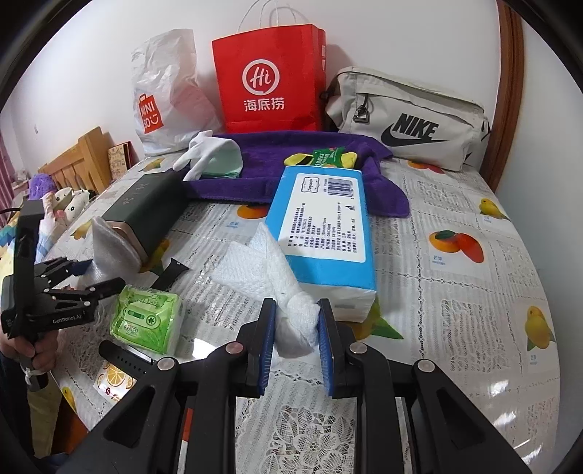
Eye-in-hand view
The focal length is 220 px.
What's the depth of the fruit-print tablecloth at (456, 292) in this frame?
18.7 cm or so.

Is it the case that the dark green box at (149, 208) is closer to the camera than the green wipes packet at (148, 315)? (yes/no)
No.

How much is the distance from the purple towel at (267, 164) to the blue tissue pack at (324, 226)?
25.1 cm or so.

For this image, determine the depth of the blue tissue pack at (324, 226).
It's 17.4 cm away.

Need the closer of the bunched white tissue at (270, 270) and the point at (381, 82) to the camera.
The bunched white tissue at (270, 270) is nearer.

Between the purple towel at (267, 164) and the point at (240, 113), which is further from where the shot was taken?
The point at (240, 113) is the more distant one.

